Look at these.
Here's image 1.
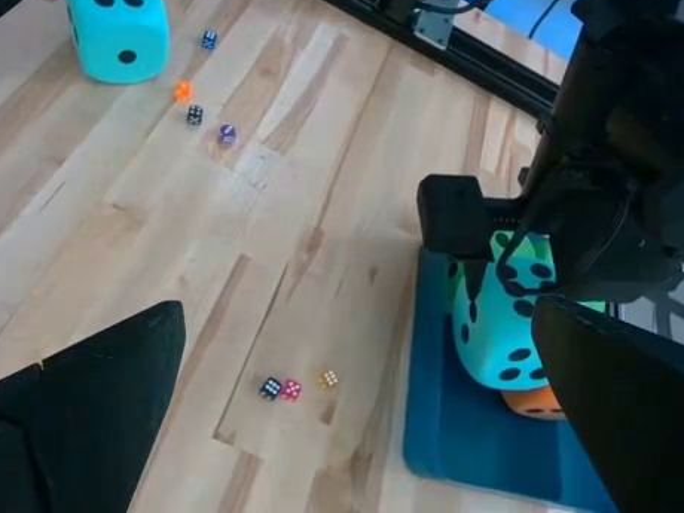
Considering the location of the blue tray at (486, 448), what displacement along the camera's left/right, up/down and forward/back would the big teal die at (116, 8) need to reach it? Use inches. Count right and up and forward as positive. [13.2, -15.8, 0.5]
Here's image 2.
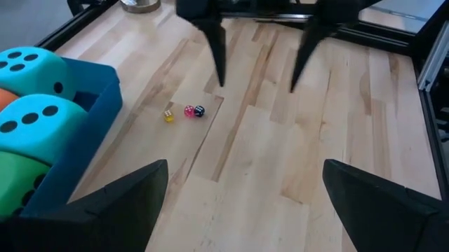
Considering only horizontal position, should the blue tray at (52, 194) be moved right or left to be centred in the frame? right
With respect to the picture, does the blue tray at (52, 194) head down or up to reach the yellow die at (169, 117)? up
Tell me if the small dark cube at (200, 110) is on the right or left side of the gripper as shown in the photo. left
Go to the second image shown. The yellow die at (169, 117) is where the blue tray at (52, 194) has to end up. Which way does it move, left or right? right
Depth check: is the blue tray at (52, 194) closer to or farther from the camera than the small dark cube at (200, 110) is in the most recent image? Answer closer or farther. closer
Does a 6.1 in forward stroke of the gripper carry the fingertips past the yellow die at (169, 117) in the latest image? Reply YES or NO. NO
